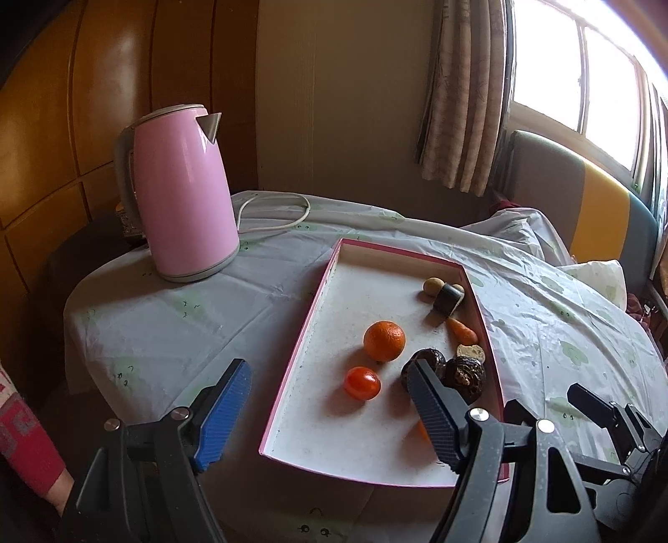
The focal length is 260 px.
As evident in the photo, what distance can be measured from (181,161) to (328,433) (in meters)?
0.331

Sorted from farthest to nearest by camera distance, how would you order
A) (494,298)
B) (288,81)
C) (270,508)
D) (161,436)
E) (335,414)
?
(288,81) → (494,298) → (335,414) → (270,508) → (161,436)

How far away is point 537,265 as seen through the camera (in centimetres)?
42.3

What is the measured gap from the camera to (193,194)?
0.278 metres

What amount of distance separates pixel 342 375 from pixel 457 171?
1083 mm

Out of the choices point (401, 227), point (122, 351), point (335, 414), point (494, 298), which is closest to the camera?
point (335, 414)

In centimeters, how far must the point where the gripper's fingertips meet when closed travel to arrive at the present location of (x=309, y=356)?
11.3

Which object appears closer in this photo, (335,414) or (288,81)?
(335,414)

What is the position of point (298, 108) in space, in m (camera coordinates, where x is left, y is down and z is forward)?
(0.174, -1.086, 1.230)

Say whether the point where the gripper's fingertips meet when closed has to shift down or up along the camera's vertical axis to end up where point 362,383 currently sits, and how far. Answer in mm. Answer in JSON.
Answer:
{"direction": "down", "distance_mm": 38}

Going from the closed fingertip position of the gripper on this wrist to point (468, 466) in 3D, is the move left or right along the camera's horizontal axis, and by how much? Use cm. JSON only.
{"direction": "right", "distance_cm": 3.7}

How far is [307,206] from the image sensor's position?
21.23 inches

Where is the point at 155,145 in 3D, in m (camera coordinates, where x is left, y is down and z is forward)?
(0.206, -0.174, 0.217)

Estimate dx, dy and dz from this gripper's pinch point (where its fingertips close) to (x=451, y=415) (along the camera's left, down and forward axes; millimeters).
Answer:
(-40, 5, -61)

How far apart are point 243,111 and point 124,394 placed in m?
1.635

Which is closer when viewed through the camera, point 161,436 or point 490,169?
point 161,436

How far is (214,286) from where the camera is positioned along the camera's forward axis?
326 millimetres

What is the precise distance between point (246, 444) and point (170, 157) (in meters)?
0.315

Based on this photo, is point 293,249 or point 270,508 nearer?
point 270,508

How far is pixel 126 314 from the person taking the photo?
271 millimetres

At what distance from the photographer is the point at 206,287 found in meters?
0.323

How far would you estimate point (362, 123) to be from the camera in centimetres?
114.3

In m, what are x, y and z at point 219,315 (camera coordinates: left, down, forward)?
(0.127, 0.028, 0.282)

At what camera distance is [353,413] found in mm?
196

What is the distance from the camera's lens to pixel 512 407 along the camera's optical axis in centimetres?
12.1

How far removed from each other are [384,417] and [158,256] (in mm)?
346
